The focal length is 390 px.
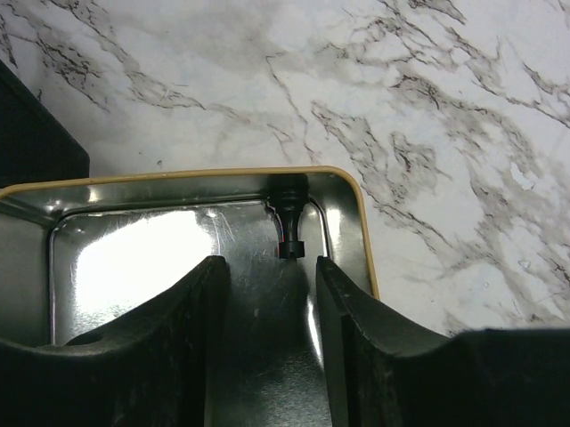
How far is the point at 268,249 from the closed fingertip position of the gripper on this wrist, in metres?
0.01

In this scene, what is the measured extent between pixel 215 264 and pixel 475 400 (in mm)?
107

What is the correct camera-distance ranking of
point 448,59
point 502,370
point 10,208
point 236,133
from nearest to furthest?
1. point 502,370
2. point 10,208
3. point 236,133
4. point 448,59

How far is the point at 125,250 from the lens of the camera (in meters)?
0.15

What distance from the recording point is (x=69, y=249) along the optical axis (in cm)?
14.8

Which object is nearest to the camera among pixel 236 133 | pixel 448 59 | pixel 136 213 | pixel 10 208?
pixel 10 208

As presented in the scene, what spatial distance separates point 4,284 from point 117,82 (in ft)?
0.32

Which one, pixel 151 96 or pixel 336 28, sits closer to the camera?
pixel 151 96

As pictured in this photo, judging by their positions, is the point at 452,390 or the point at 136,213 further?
the point at 136,213

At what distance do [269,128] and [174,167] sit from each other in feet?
0.15

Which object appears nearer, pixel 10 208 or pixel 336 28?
pixel 10 208

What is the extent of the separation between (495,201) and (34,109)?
19.7 cm

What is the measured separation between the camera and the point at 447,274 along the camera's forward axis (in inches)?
7.12

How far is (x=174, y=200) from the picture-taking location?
6.07 inches

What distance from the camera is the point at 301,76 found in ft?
0.61

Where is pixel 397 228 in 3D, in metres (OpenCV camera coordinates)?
(0.053, 0.007, 0.181)

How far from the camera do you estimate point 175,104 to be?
0.17 meters

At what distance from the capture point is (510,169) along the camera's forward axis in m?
0.20

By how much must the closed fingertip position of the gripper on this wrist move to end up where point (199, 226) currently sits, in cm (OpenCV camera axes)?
(-2.9, -1.5, 0.9)

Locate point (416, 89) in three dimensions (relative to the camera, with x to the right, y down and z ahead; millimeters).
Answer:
(67, -63, 196)

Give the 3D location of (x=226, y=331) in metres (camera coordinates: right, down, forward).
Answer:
(-0.023, 0.047, 0.152)

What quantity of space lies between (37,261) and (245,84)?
11.5cm

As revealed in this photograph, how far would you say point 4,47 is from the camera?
0.550 feet

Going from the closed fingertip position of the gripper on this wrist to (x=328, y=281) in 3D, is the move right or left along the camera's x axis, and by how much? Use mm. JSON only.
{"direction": "right", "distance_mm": 19}

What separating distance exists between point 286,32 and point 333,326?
0.15 m

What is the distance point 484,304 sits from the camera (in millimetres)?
181

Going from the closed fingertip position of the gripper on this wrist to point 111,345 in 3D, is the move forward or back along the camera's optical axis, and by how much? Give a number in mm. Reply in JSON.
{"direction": "back", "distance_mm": 83}
